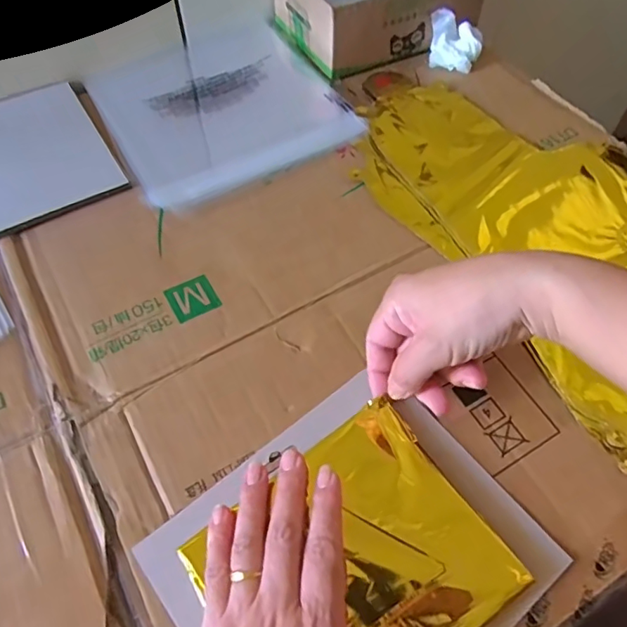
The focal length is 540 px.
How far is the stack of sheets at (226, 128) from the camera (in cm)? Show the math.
Edge pixels: (123, 154), (321, 74)
True size ≈ 20.6 cm
Apparent size = √((321 - 123)² + (154 - 74)²) = 214 px
Distance from the camera = focal length · true size / apparent size = 540 · 20.6 / 214 = 52.0 cm
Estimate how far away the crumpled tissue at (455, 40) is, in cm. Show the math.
Edge pixels: (449, 9), (449, 71)
True size ≈ 6.2 cm
Apparent size = 71 - 9 = 62 px
Distance from the camera = focal length · true size / apparent size = 540 · 6.2 / 62 = 54.0 cm
